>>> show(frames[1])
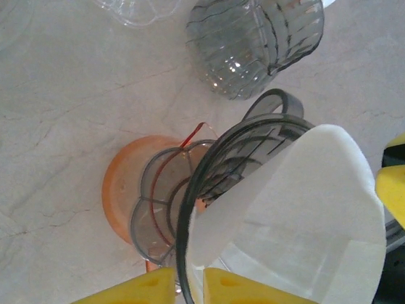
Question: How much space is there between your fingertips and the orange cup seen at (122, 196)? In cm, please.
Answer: Around 17.0 centimetres, I'd say.

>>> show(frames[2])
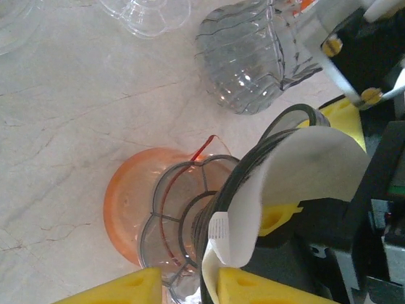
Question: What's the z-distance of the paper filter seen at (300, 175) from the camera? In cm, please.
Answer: Somewhere near 11.7 centimetres.

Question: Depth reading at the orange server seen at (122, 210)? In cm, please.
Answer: 24.1 centimetres.

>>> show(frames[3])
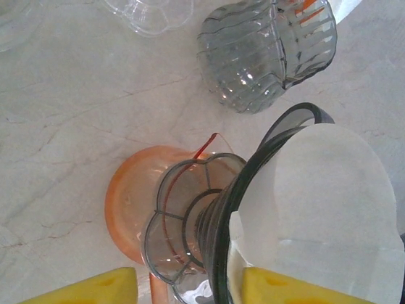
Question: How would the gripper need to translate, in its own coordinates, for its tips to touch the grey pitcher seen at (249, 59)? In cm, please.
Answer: Approximately 5.2 centimetres to the right, 5.5 centimetres up and 18.8 centimetres forward.

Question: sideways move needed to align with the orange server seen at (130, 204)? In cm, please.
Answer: For the orange server seen at (130, 204): 4.9 centimetres to the left.

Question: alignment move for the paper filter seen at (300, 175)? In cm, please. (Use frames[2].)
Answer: 4.6 centimetres to the right and 2.1 centimetres up should do it.

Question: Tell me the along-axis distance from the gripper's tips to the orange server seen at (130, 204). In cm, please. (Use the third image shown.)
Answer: The orange server seen at (130, 204): 14.0 centimetres.

